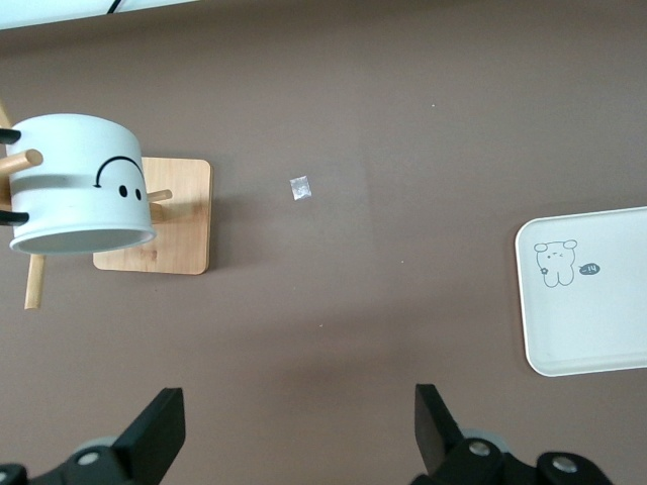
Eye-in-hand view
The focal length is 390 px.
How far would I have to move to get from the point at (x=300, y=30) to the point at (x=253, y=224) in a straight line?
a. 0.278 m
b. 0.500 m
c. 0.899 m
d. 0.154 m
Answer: a
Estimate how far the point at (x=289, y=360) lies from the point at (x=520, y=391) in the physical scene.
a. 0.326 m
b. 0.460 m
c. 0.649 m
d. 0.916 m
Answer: a
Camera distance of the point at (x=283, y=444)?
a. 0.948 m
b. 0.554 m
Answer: b
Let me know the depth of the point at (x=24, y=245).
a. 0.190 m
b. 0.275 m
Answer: b
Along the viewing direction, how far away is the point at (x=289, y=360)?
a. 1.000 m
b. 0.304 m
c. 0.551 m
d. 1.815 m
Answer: c
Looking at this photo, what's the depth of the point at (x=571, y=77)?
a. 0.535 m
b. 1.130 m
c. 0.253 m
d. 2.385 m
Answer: a
